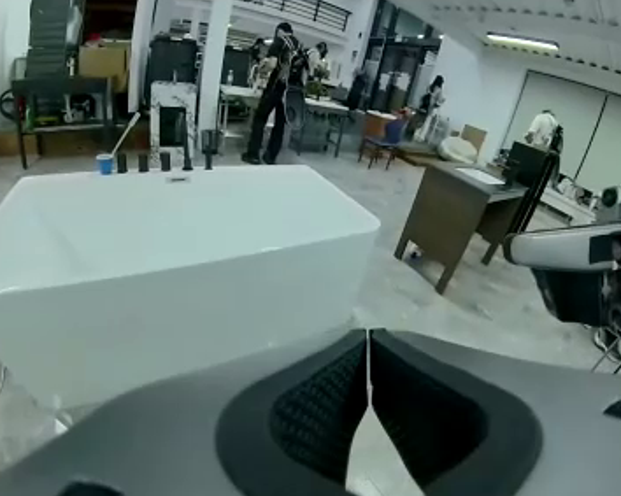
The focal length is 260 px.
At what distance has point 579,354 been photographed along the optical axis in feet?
3.816

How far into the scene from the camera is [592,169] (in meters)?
2.983

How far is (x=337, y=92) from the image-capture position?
179.10 inches

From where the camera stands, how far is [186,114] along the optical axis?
8.105 ft

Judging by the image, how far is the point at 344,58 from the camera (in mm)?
4909

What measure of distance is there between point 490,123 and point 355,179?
3583 mm

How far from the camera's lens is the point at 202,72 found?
2621 millimetres

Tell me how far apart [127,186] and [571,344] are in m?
2.620

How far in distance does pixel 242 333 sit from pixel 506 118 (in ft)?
18.667

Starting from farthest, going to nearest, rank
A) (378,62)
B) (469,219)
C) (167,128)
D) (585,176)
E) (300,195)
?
(378,62) → (585,176) → (167,128) → (469,219) → (300,195)

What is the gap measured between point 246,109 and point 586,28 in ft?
15.580

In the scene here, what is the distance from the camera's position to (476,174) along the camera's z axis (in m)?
1.481

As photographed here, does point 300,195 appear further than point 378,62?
No

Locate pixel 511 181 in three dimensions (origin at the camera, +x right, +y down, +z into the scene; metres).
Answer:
(1.309, -0.403, 1.385)

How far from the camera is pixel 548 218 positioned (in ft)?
10.673

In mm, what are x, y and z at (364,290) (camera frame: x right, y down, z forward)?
(315, 259, 1587)

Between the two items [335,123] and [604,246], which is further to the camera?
[335,123]

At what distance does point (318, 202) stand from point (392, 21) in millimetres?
5283

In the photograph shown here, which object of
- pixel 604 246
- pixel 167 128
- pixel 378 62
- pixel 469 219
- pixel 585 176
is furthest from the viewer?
pixel 378 62

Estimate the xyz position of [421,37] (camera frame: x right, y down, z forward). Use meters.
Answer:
(1.997, -3.997, 3.743)

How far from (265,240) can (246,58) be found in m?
3.197

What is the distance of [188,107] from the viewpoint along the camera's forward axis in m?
2.435

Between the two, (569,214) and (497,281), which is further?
(569,214)
